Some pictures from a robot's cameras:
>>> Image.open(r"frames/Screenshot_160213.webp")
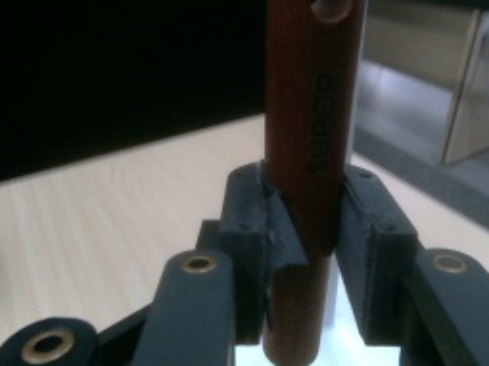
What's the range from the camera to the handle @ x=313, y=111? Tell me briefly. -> That's 0.083 meters.
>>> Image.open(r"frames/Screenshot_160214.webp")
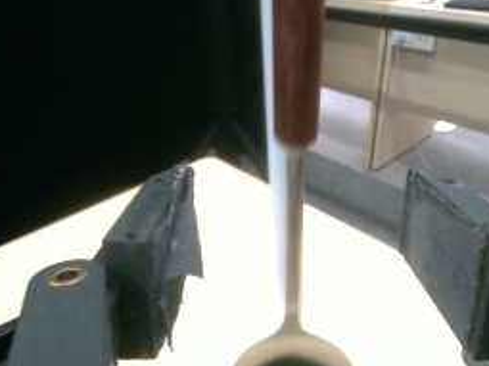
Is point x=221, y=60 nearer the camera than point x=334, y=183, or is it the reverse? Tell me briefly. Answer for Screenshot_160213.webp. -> Point x=334, y=183 is the nearer one.
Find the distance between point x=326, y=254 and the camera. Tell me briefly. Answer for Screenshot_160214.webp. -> Its depth is about 0.545 meters.
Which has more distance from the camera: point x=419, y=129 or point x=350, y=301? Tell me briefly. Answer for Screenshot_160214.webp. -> The farther one is point x=419, y=129.
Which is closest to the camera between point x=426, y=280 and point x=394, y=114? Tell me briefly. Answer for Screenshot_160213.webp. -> Looks like point x=426, y=280.
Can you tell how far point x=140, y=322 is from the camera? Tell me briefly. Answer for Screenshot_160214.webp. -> Looks like 0.077 meters.
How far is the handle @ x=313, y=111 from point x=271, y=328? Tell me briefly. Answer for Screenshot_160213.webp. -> Close to 0.071 meters.
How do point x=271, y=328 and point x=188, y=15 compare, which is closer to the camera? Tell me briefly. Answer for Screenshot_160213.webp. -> point x=271, y=328
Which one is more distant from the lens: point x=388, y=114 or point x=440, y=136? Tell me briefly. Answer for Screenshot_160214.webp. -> I think point x=440, y=136.
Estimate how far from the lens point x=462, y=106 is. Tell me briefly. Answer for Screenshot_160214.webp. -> 1.682 meters.
